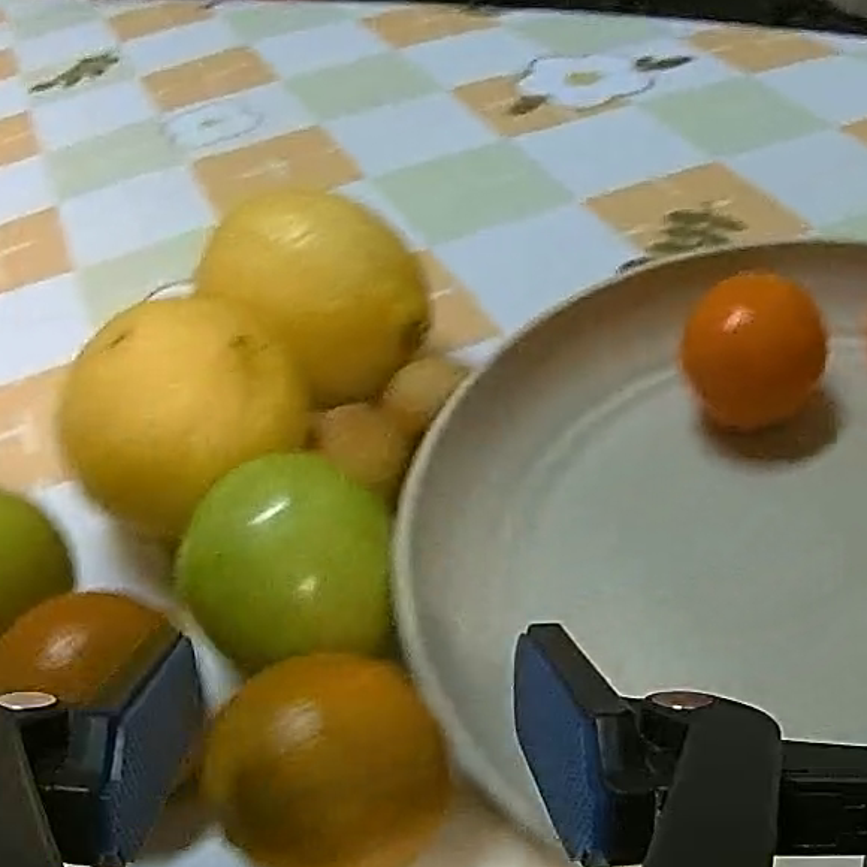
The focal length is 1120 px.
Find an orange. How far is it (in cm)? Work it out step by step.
Position in the image: (751, 346)
Edges: (720, 281), (789, 418)
Apparent size = sqrt((789 - 720)^2 + (418 - 281)^2) = 153 px
Physical size ≈ 3.7 cm
Distance from the camera = focal length * physical size / apparent size = 1120 * 3.7 / 153 = 27.1 cm
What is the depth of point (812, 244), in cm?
27.8
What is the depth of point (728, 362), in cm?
25.0
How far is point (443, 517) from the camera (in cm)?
23.7
